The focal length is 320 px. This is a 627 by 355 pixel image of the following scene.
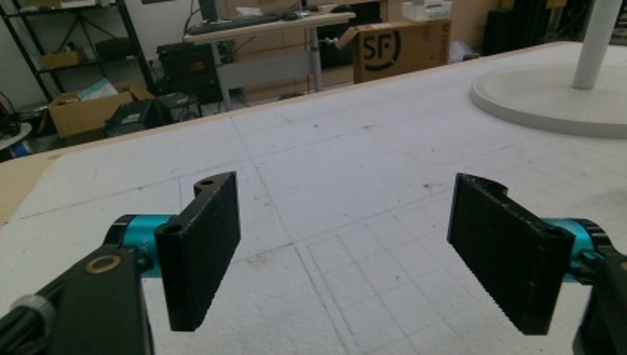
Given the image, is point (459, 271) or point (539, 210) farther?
point (539, 210)

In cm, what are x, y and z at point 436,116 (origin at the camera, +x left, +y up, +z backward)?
(-12.9, 6.5, -33.6)

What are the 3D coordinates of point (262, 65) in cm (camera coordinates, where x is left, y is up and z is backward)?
(29.9, 65.2, -187.0)

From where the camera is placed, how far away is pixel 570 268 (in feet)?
0.235

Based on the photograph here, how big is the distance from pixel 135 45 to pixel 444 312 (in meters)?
2.849

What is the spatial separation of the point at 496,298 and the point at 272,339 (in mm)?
98

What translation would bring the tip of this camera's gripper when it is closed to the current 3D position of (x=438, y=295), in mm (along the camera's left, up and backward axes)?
(-50, -49, -40)

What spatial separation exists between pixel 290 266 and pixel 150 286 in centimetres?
7.9

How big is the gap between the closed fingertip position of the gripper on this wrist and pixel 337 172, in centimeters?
14.8

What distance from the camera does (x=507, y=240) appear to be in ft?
0.259

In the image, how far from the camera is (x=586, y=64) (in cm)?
31.7

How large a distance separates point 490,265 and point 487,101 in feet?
0.955

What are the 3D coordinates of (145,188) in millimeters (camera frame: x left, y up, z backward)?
(144, -9, -273)

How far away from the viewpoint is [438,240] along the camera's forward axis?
184 mm

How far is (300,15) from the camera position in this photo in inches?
61.62

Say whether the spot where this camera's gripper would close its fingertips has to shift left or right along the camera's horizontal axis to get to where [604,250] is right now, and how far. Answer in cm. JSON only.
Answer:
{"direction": "right", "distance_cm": 5.5}

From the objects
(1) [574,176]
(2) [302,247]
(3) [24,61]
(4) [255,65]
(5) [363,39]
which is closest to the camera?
(2) [302,247]

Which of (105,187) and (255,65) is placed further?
(255,65)

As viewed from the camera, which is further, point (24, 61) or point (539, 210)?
point (24, 61)

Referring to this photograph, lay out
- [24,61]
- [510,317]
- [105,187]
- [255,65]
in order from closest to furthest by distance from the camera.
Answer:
[510,317], [105,187], [255,65], [24,61]

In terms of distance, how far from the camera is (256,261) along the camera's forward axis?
0.185m

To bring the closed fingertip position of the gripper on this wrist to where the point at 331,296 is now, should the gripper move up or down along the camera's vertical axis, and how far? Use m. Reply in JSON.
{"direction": "down", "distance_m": 0.052}

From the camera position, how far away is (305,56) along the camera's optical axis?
1.929 meters

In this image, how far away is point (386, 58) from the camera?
1785mm

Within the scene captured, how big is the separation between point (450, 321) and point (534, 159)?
0.560ft

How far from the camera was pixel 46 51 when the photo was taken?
8.155 ft

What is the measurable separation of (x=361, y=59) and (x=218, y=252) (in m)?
1.844
